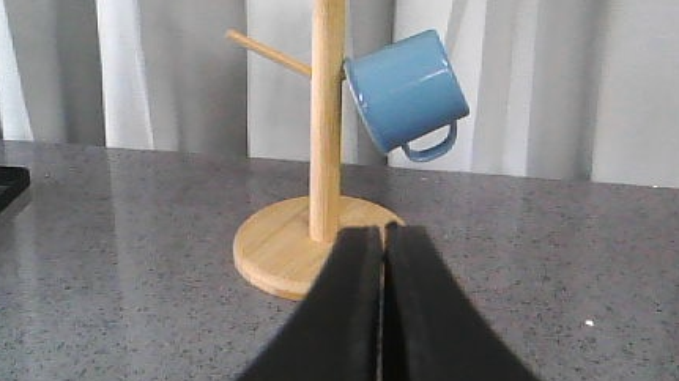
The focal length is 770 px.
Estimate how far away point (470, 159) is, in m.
0.690
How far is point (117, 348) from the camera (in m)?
0.460
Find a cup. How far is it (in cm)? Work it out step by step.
Pixel: (404, 85)
Endpoints: (363, 119), (457, 84)
Size in pixels = √((457 − 363)² + (119 − 84)²) = 100 px
Physical size ≈ 6.6 cm
Distance from the camera = focal length × physical size ÷ size in pixels = 770 × 6.6 ÷ 100 = 50.8 cm
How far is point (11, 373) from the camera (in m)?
0.437
